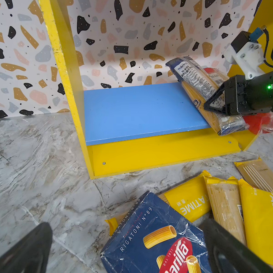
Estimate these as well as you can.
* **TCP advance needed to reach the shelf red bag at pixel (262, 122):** 26 centimetres
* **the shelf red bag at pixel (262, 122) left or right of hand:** right
